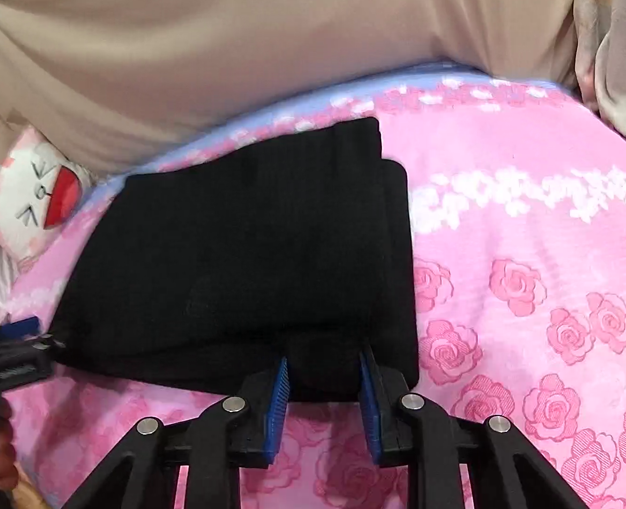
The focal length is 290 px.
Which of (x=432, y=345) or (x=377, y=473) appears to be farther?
(x=432, y=345)

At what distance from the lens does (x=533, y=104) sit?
0.286m

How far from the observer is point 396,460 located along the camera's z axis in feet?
0.194

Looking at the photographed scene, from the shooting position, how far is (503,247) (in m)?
0.150

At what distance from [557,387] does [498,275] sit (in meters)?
0.071

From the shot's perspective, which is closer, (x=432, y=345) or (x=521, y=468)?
(x=521, y=468)

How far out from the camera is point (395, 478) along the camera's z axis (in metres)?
0.087

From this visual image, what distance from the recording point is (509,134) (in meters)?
0.244

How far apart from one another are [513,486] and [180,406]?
0.530 ft

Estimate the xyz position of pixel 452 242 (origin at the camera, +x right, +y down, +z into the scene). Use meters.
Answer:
(0.085, -0.009, 0.165)

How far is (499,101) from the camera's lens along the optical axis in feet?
1.023

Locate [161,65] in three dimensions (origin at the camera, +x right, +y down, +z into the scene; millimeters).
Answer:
(-268, -338, 382)

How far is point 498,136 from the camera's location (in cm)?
24.5

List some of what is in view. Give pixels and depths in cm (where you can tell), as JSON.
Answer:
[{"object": "pants", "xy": [239, 267]}, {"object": "bedspread", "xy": [558, 313], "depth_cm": 10.9}]

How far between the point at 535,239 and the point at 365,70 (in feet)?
1.444

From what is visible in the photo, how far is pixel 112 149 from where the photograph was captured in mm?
571

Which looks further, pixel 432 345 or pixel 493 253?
pixel 493 253

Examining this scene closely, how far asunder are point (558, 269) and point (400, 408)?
0.449 feet
